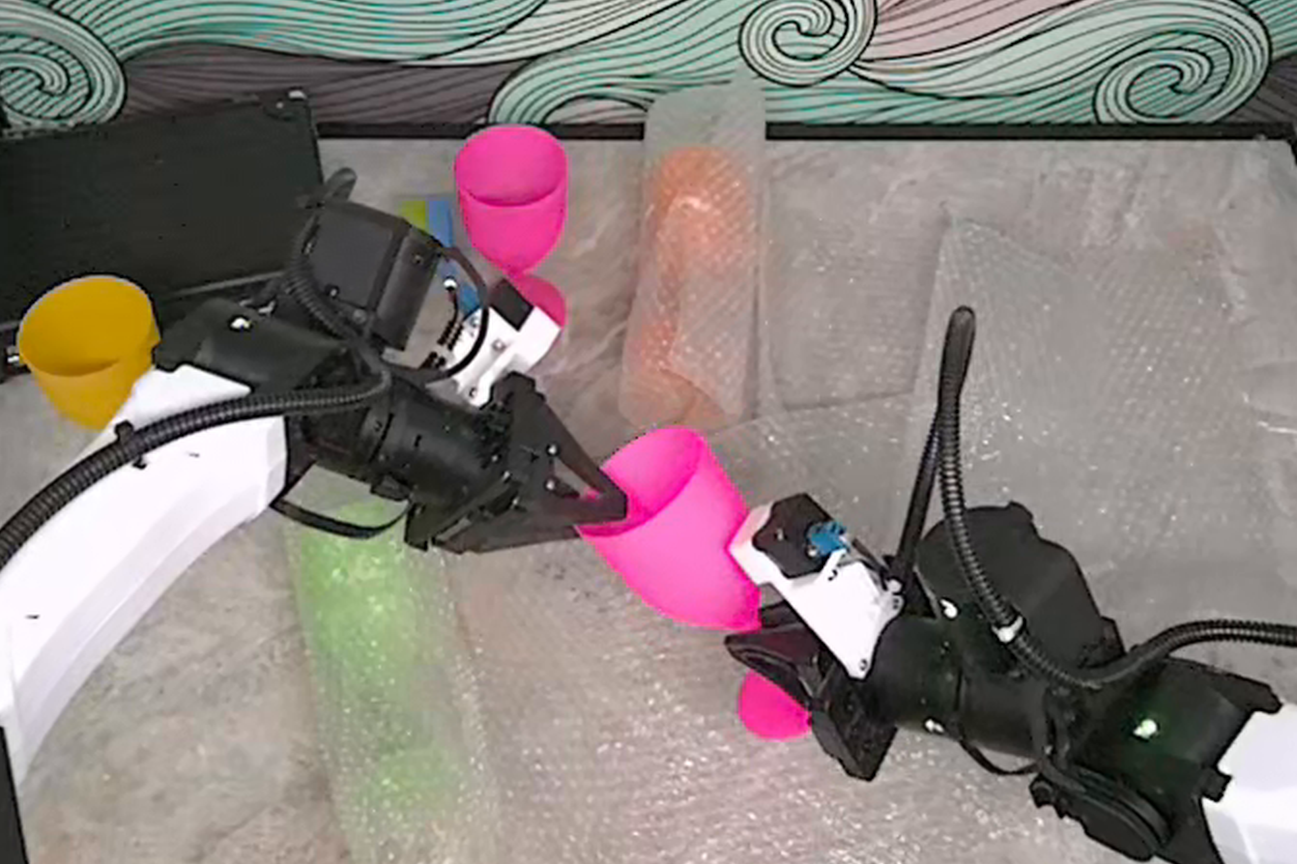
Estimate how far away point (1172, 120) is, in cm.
128.0
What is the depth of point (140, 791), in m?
0.87
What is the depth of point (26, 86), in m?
1.24
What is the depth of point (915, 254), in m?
1.14
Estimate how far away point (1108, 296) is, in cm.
111.8
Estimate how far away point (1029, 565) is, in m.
0.62
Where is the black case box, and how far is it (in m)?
(219, 200), 1.204 m
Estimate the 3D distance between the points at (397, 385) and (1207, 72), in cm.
86.5
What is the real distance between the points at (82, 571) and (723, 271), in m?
0.64
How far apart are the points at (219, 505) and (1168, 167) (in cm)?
93.9
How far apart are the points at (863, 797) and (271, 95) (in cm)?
71.6
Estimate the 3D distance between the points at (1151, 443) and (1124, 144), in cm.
32.2
